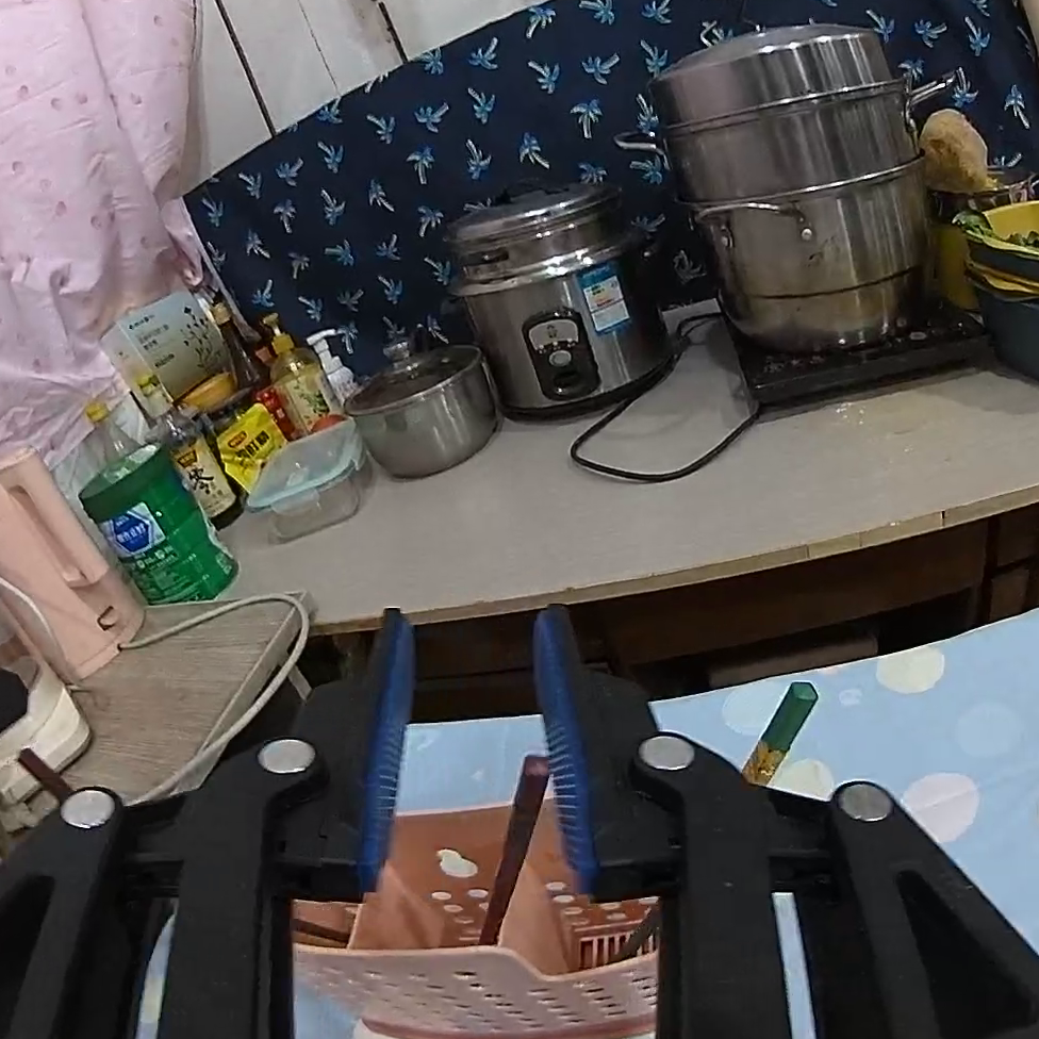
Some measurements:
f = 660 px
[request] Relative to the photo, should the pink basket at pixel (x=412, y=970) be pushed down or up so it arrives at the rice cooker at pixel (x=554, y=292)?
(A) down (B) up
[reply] B
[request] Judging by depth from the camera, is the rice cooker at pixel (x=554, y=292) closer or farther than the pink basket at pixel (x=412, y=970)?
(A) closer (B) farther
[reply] B
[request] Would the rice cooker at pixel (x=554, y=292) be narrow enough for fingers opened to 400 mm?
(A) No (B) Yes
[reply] B
